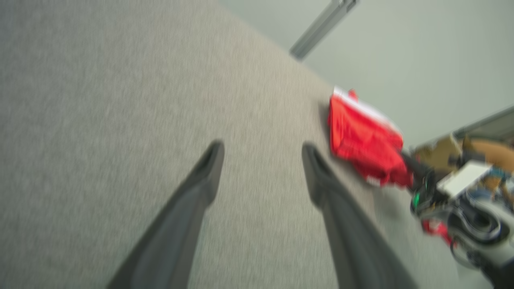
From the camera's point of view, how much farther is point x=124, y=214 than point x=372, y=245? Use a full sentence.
The range offset of point x=124, y=214 beyond point x=372, y=245 is 7.8 centimetres.

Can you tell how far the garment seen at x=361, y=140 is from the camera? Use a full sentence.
By my estimate, the garment seen at x=361, y=140 is 30.7 centimetres from the camera.

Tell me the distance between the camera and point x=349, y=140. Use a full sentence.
Measured from the camera, point x=349, y=140 is 30.6 centimetres away.

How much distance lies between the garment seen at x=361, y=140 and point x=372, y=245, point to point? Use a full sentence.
Measured point to point, the garment seen at x=361, y=140 and point x=372, y=245 are 28.2 centimetres apart.

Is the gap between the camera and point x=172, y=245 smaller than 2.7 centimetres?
no

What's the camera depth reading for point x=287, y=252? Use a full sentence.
The estimated depth of point x=287, y=252 from the camera is 19.7 centimetres.

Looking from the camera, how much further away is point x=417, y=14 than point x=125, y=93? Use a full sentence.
Subtracting the depth of point x=125, y=93 from that of point x=417, y=14 gives 40.0 centimetres.

